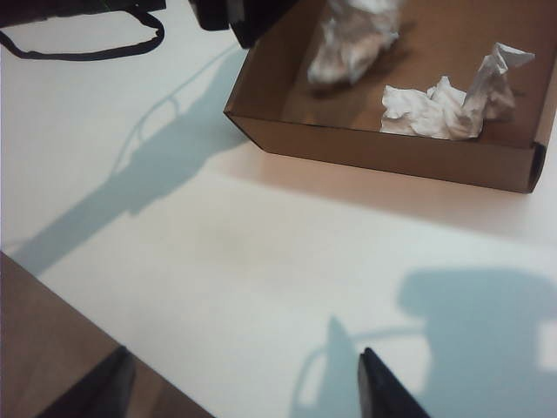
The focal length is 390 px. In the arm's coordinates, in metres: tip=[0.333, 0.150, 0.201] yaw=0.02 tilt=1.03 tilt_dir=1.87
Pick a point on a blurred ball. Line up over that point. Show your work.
Blurred ball: at (352, 36)
Spot straight below the gripper: (390, 378)
Gap right in the image ~ 0.000 m
Gap up in the image ~ 0.242 m
Image right, in the arm's axes = (cos(yaw), sin(yaw)) = (cos(0.02), sin(0.02)) = (1.000, 0.020)
Image up, in the arm's axes = (-sin(yaw), cos(yaw)) = (-0.020, 1.000)
Move = gap right * image right + gap up * image up = 0.000 * (1.000, 0.020) + 0.242 * (-0.020, 1.000) = (-0.005, 0.242) m
New position = tip + move = (0.333, 0.150) + (-0.005, 0.242) = (0.328, 0.392) m
Distance to move = sqrt((-0.005)**2 + 0.242**2) = 0.242 m
Lined up to begin with (within 0.02 m)? 0.242 >= 0.02, so no
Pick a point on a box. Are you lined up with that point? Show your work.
Box: at (365, 147)
Spot straight below the gripper: (390, 378)
Gap right in the image ~ 0.005 m (as if seen from straight overhead; perspective puts the point's pixel left of the landing spot)
Gap up in the image ~ 0.139 m
Image right, in the arm's axes = (cos(yaw), sin(yaw)) = (cos(0.02), sin(0.02)) = (1.000, 0.020)
Image up, in the arm's axes = (-sin(yaw), cos(yaw)) = (-0.020, 1.000)
Move = gap right * image right + gap up * image up = 0.005 * (1.000, 0.020) + 0.139 * (-0.020, 1.000) = (0.002, 0.139) m
New position = tip + move = (0.333, 0.150) + (0.002, 0.139) = (0.335, 0.289) m
Distance to move = sqrt(0.002**2 + 0.139**2) = 0.139 m
Lined up (within 0.02 m)? 0.139 >= 0.02, so no
